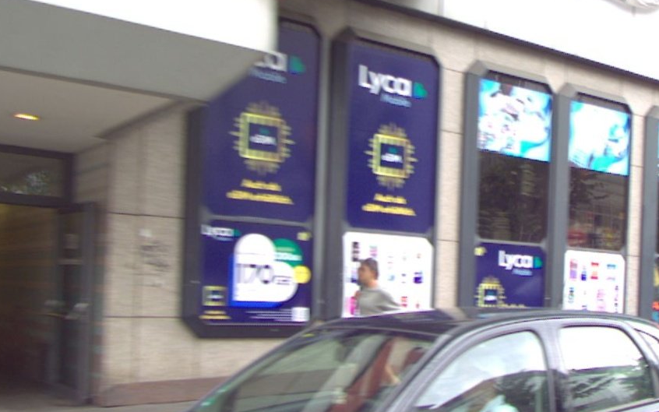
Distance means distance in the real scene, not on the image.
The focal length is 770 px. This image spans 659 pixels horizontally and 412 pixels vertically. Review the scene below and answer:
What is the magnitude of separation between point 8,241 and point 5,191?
146 inches

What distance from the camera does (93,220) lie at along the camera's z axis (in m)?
8.94

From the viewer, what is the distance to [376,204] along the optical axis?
10.2 m

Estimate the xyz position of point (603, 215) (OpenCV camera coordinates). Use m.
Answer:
(4.76, 0.14, 13.13)

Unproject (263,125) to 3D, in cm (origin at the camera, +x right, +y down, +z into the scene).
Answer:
(-76, -92, 950)

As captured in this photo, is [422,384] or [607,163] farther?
[607,163]

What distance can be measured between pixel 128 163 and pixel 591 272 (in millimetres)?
7389

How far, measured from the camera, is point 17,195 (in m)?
9.51

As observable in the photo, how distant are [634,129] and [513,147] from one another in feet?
9.47

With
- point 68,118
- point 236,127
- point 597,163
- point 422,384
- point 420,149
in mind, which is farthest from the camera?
point 597,163

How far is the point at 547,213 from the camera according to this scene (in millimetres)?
11719

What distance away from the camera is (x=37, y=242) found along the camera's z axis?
1130 centimetres

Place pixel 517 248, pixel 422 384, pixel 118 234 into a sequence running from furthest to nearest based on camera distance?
pixel 517 248 > pixel 118 234 > pixel 422 384

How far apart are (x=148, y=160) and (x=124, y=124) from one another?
100cm

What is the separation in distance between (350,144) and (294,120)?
839mm

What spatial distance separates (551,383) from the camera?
13.9 feet

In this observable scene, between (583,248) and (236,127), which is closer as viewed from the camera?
(236,127)

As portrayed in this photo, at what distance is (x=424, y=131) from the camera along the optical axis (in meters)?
10.7

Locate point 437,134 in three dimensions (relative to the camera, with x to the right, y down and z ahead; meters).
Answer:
(1.51, -0.95, 10.78)

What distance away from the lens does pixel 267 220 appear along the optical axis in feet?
30.7

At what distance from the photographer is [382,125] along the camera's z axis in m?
10.3

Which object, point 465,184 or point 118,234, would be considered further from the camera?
point 465,184

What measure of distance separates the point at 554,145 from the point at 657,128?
258cm
